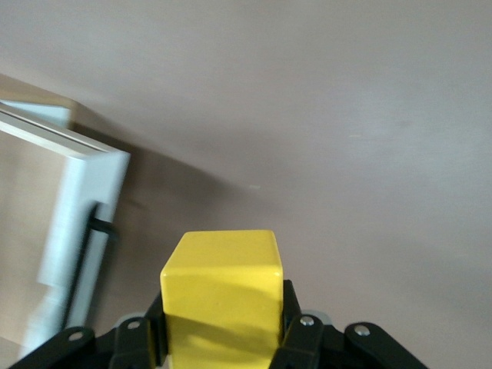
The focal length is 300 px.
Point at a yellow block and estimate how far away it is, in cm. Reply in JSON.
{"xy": [223, 277], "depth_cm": 11.8}
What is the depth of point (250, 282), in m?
0.118
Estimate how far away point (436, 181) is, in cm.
39.4
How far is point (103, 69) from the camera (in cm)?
44.6
